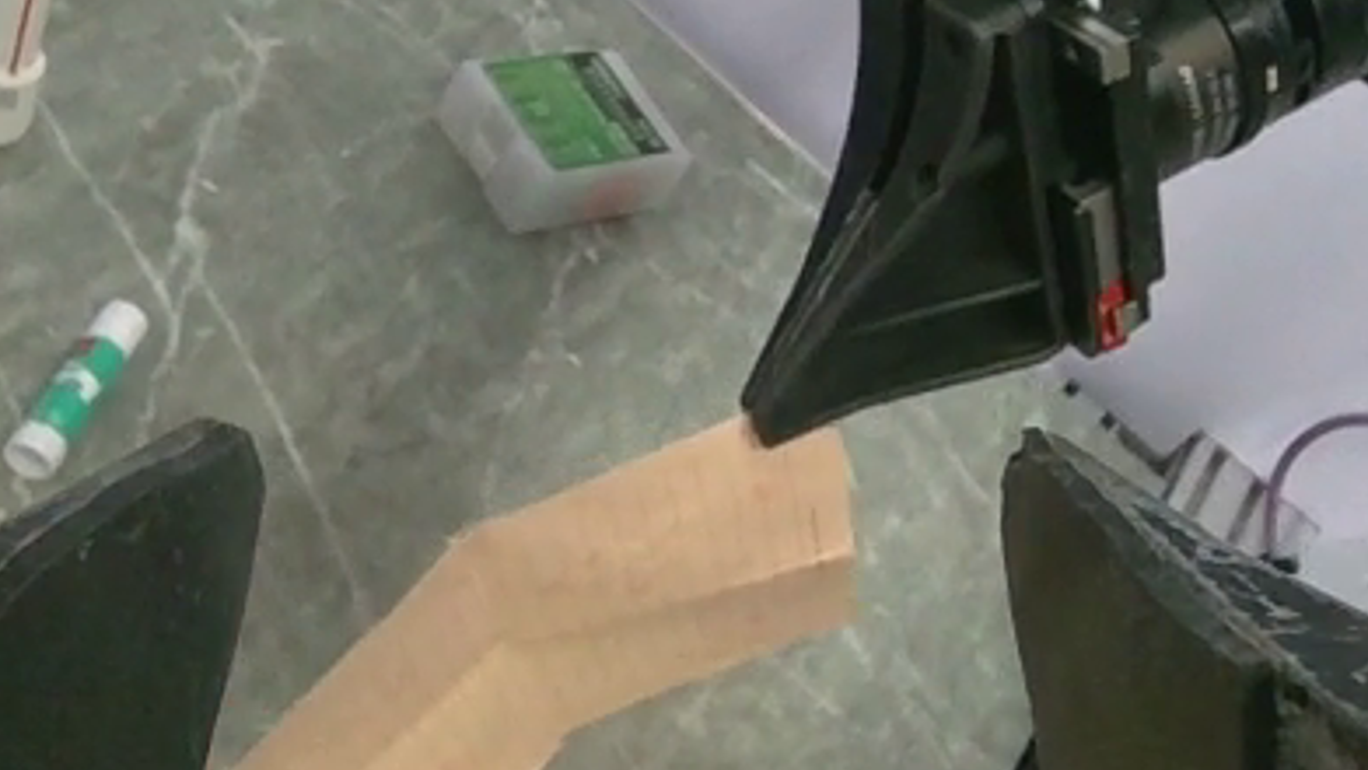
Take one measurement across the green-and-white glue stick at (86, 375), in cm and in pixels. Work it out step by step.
Real span ≈ 8.2 cm
Edge pixels: (20, 475), (133, 306)
Span in the image = √((133 − 20)² + (475 − 306)²) = 203 px
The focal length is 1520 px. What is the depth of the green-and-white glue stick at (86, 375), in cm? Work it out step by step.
Distance = focal length × real span ÷ span in the image = 1520 × 8.2 ÷ 203 = 61.4 cm
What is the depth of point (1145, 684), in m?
0.102
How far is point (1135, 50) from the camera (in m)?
0.322
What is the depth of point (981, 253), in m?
0.367
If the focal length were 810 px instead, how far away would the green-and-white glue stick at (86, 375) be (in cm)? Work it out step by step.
Distance = focal length × real span ÷ span in the image = 810 × 8.2 ÷ 203 = 32.7 cm
